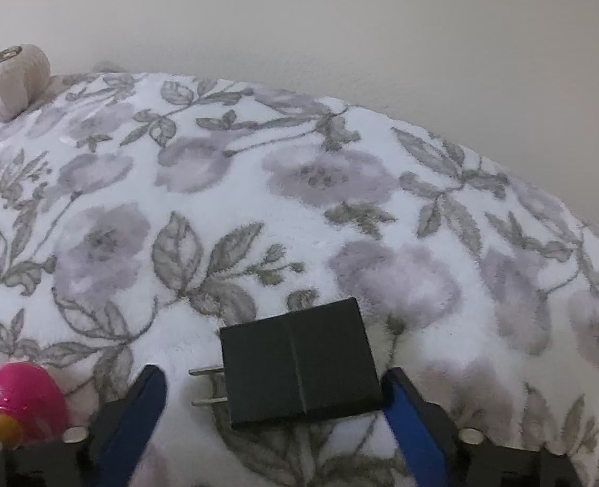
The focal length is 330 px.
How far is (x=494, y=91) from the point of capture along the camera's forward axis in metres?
0.20

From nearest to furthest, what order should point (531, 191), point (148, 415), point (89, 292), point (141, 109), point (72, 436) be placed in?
1. point (72, 436)
2. point (148, 415)
3. point (89, 292)
4. point (531, 191)
5. point (141, 109)

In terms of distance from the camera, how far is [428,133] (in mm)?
230

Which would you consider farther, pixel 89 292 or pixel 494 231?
pixel 494 231

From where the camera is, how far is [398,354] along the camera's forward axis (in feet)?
0.43

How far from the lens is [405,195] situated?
0.19 meters

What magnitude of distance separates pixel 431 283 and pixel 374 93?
176mm

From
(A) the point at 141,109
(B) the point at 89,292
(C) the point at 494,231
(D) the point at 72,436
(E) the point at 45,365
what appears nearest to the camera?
(D) the point at 72,436

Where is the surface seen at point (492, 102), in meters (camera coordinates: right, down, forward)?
(0.154, -0.115, 0.207)

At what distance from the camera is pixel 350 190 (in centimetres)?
18.7

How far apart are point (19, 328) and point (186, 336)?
102 millimetres

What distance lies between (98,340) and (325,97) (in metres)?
0.24

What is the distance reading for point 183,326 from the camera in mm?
134

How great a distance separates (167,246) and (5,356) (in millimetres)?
115

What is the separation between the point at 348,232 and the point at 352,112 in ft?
0.40

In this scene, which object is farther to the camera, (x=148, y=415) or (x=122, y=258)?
(x=122, y=258)

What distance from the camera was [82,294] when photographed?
0.454ft

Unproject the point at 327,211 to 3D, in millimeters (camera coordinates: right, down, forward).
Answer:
(15, -18, 176)

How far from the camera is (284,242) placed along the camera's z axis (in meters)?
0.16

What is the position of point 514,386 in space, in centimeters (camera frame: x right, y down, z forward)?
(10.8, 6.5, 12.2)

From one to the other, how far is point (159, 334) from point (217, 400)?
0.133 feet

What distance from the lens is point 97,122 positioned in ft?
0.77
